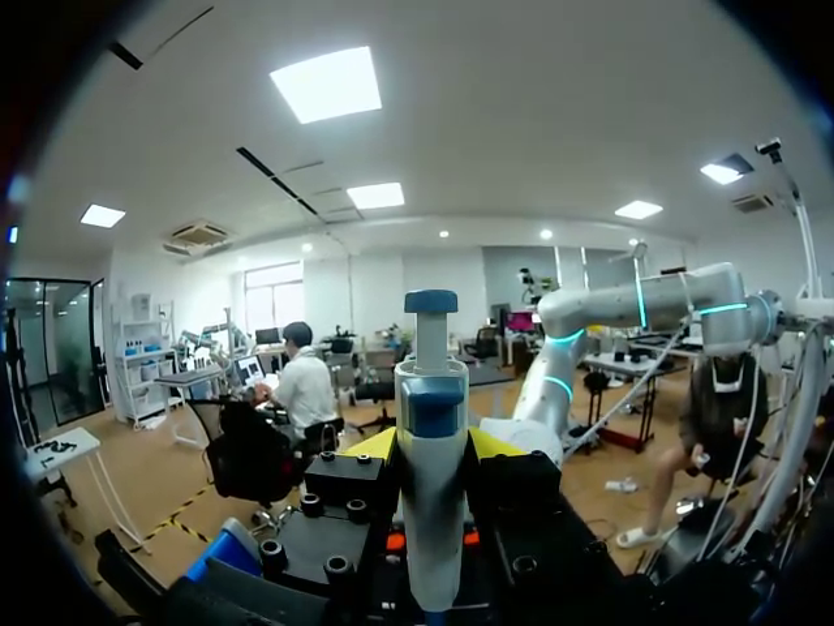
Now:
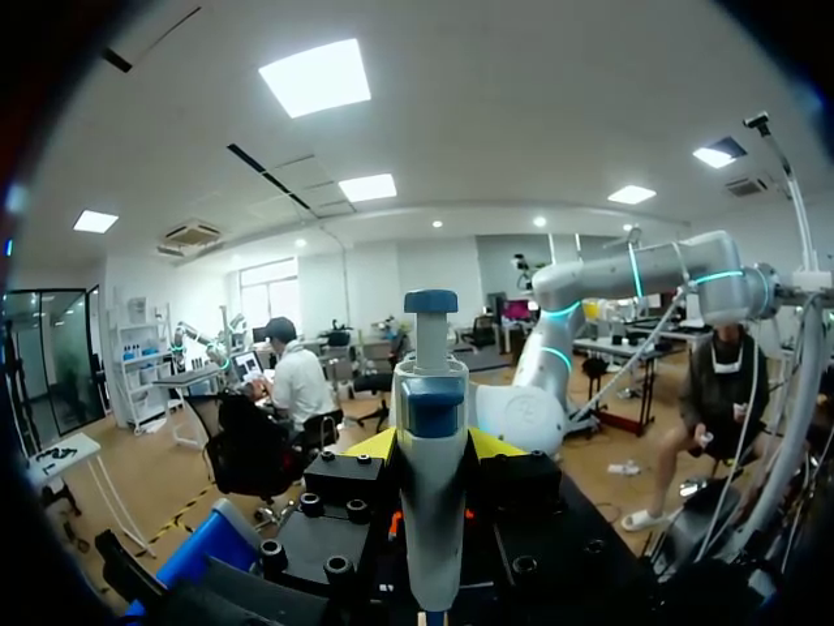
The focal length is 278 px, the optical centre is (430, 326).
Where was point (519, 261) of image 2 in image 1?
[524, 275]
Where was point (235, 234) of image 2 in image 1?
[242, 235]
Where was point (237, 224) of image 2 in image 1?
[245, 227]
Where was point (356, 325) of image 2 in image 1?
[359, 332]
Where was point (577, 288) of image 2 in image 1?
[582, 316]
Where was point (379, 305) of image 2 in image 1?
[383, 313]
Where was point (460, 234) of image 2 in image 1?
[466, 244]
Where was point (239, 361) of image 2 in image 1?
[241, 365]
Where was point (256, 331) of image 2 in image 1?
[259, 334]
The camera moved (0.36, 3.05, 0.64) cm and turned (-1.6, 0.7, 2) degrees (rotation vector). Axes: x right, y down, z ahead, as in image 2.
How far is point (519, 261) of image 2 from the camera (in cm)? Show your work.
In image 1: (524, 275)
Lens distortion: small
With the camera's turn undone = (524, 275) rotated by (1.6, -0.7, -2) degrees = (519, 264)
Disparity in y = 264 − 261 = 3 px, too small to triangulate
Depth by eye ≈ 223.6 cm
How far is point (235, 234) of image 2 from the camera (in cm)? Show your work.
In image 1: (242, 235)
Lens distortion: too large to triangulate
Depth by eye ≈ 329.4 cm
